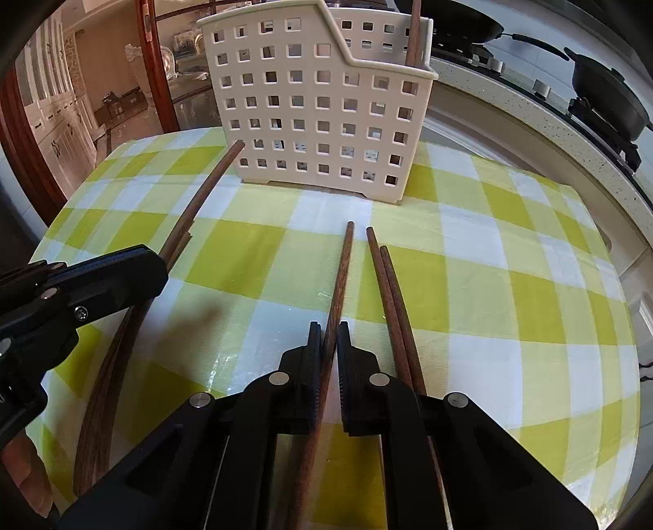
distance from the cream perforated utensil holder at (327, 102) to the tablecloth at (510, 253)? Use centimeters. 17.8 cm
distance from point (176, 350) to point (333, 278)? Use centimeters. 10.5 cm
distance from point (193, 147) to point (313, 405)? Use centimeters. 31.3 cm
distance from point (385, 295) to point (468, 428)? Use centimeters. 9.5 cm
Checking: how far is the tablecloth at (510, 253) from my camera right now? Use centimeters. 16.6 cm
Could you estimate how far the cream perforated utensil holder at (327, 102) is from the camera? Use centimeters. 13.2 cm
